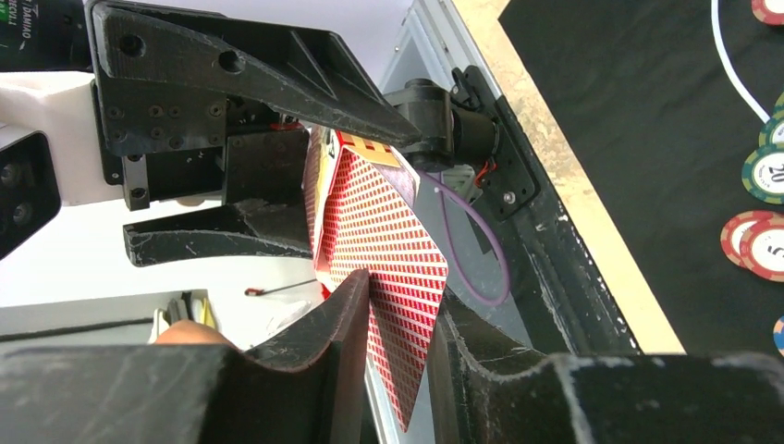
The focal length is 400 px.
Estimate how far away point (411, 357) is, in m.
0.115
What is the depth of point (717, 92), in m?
0.291
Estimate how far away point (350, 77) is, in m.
0.190
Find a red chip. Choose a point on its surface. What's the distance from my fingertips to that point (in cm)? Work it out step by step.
Where the fingertips would meet: at (394, 298), depth: about 14.8 cm
Red chip: at (763, 238), depth: about 25.9 cm
Forward = object depth - fingertip depth = 25.9 - 14.8 = 11.1 cm
Right of the fingertips: about 23.9 cm
Down from the fingertips: about -1.9 cm
Total distance = sqrt(forward^2 + right^2 + down^2) = sqrt(11.1^2 + 23.9^2 + (-1.9)^2) = 26.4 cm
